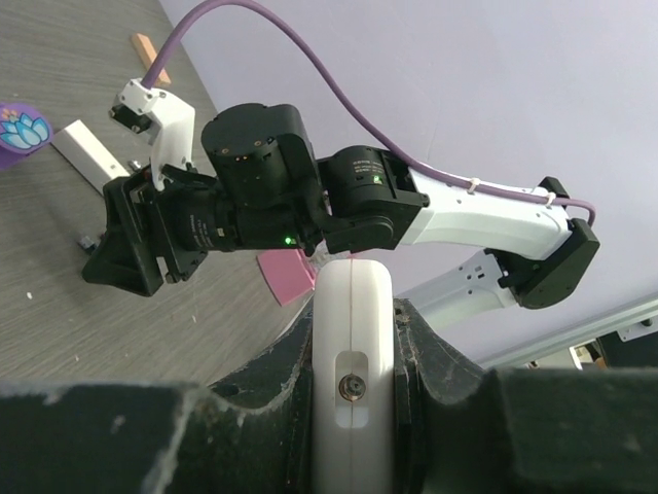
<question>Which one's nearer, pixel column 43, row 99 or pixel column 348, row 387?</question>
<answer>pixel column 348, row 387</answer>
<question>Please report the distance between the lens and pixel column 406, row 96. [millimeters] A rough figure will do. Number only.</question>
<answer>794</answer>
<question>Pick the farther one: pixel column 647, row 355 or pixel column 246, row 129.</question>
<answer>pixel column 647, row 355</answer>
